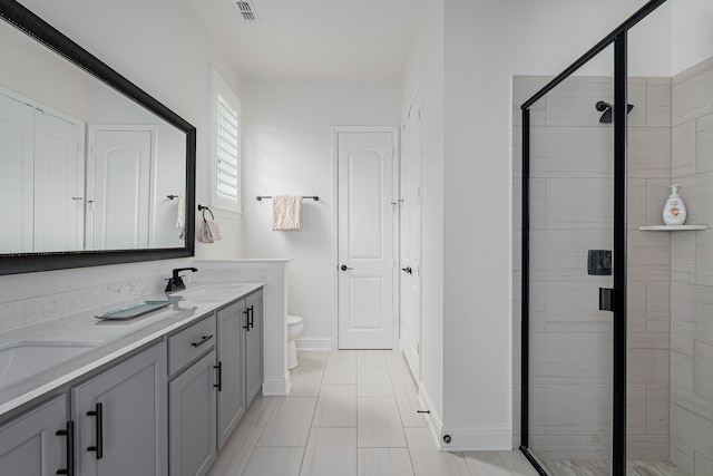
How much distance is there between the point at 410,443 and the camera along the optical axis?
230 centimetres

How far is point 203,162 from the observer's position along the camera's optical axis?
3.09 m

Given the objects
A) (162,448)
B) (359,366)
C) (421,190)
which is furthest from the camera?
(359,366)

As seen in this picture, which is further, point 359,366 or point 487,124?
point 359,366

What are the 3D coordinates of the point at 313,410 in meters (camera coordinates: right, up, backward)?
(-0.29, -1.17, -2.70)

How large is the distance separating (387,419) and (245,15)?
2985mm

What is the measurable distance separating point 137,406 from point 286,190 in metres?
3.02

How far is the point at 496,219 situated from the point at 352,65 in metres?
2.34

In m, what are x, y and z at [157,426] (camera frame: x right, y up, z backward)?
(-0.70, -0.66, -1.41)

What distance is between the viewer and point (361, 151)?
4129 mm

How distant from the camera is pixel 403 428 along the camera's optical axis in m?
2.47

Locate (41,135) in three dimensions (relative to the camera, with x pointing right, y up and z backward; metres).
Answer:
(-1.15, 0.37, -1.45)

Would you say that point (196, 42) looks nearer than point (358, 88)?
Yes

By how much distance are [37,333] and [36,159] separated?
0.61 metres

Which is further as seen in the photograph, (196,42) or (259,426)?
(196,42)

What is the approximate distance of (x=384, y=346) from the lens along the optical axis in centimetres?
412

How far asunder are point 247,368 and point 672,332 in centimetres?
216

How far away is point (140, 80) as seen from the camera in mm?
2184

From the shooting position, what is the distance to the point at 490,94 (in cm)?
220

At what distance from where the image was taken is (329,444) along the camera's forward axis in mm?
2271

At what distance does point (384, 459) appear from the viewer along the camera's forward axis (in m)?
2.12

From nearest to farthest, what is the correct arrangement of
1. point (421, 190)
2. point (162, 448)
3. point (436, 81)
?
point (162, 448) → point (436, 81) → point (421, 190)

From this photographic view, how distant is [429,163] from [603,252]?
124 centimetres
